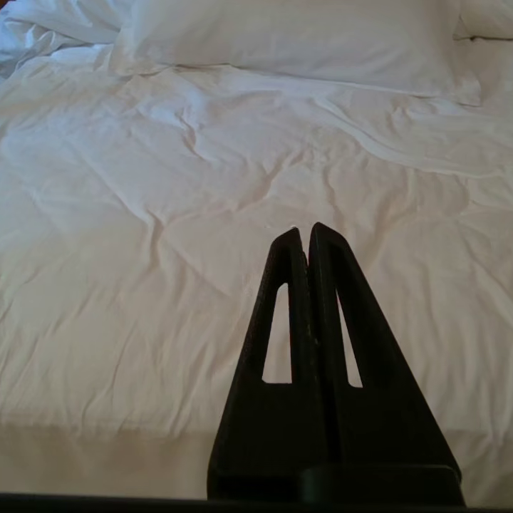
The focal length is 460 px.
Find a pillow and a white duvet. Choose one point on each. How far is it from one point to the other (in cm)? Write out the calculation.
Pillow: pixel (376, 43), depth ≈ 92.2 cm
White duvet: pixel (34, 278), depth ≈ 57.2 cm
Difference in the image plane ≈ 69.1 cm
Depth difference = 92.2 − 57.2 = 35.0 cm
Total distance = √(difference in the image plane² + depth difference²) = √(69.1² + 35.0²) = 77.5 cm
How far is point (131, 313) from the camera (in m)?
0.527
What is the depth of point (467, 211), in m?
0.639
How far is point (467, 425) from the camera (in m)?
0.441
